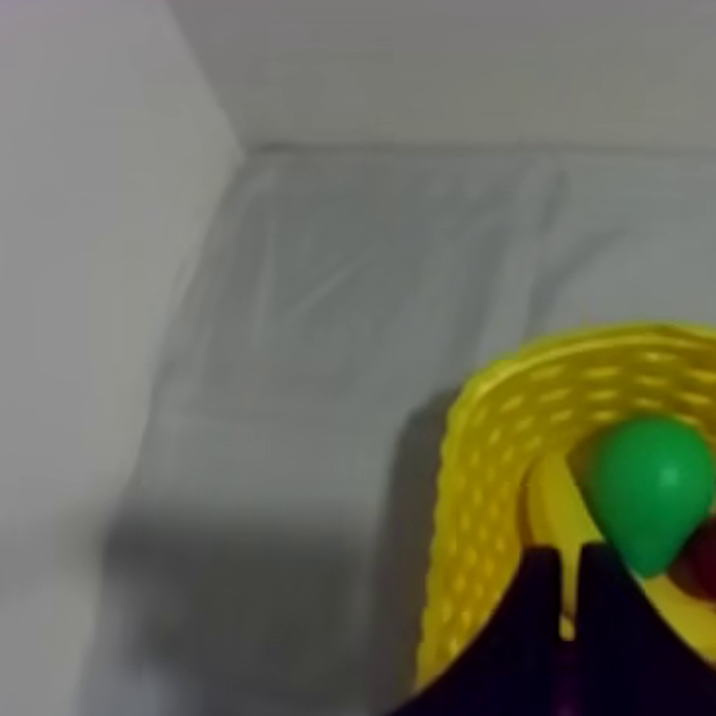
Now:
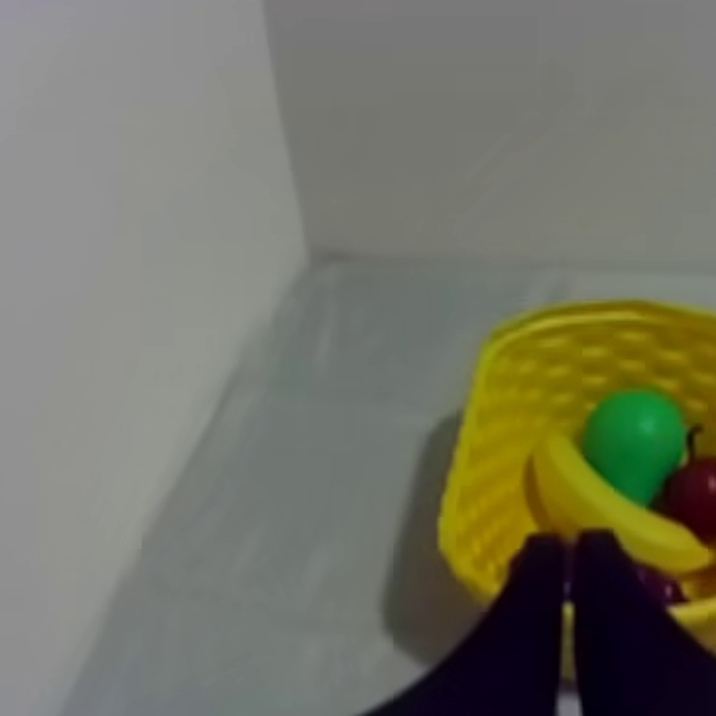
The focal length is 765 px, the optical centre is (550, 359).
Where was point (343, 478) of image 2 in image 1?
[307, 507]
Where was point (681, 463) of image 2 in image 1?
[710, 512]
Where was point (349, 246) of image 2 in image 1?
[286, 132]
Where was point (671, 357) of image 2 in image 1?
[704, 377]
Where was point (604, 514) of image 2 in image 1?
hidden
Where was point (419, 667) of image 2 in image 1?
out of view
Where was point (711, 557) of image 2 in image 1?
out of view
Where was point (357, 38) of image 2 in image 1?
out of view
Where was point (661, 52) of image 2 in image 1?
out of view
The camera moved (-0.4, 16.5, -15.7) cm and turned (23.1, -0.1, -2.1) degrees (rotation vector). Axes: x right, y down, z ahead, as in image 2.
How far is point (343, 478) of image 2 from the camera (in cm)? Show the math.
Same point in image 1: (307, 507)
Lens distortion: too large to triangulate
Estimated depth: about 52.9 cm
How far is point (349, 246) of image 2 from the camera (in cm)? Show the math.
Same point in image 1: (286, 132)
Lens distortion: too large to triangulate
Estimated depth: about 76.3 cm
